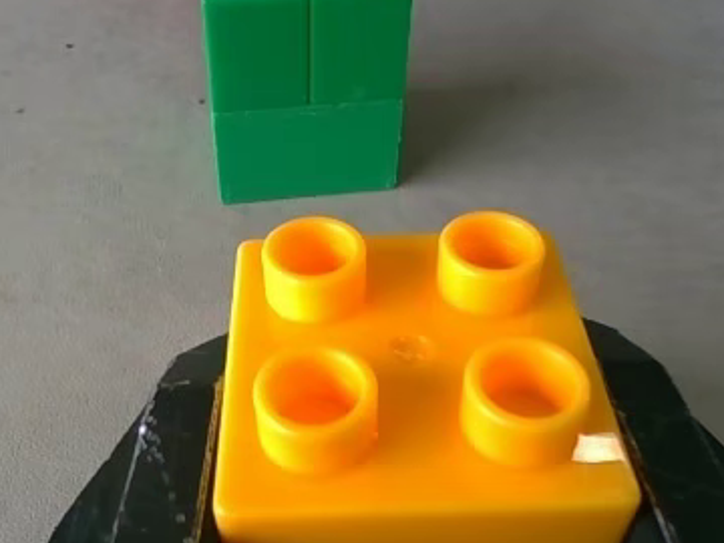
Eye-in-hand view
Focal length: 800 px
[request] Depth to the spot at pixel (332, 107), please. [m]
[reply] 0.141
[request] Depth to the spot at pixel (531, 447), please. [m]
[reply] 0.061
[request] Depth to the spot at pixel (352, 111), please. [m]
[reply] 0.142
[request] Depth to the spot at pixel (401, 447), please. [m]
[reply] 0.064
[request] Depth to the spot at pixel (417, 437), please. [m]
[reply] 0.065
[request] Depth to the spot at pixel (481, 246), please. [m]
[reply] 0.078
